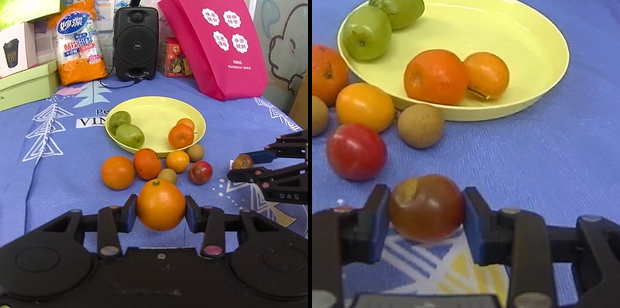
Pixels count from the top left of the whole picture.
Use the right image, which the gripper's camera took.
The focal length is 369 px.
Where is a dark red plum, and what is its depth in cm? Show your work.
Position in the image: (426, 208)
Edges: (423, 175), (430, 242)
Size in the image = sqrt((430 - 423)^2 + (242 - 175)^2) = 67 px
Real size ≈ 2.4 cm
Distance = focal length * real size / size in the image = 369 * 2.4 / 67 = 13.2 cm
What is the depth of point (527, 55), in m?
0.297
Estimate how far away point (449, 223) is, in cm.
12.3
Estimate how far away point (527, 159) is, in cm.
21.4
